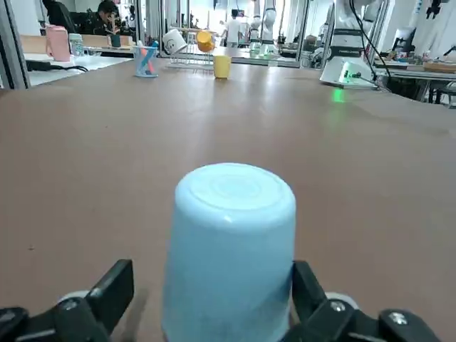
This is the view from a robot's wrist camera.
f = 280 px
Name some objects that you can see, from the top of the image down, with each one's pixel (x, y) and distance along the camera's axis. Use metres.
- pink pitcher: [57, 38], 1.260 m
- white mug: [173, 40], 1.275 m
- clear plastic jar: [76, 42], 1.556 m
- yellow cup: [205, 43], 1.283 m
- light blue plastic cup: [145, 58], 0.973 m
- yellow cup: [221, 63], 1.064 m
- light blue plastic cup: [230, 254], 0.109 m

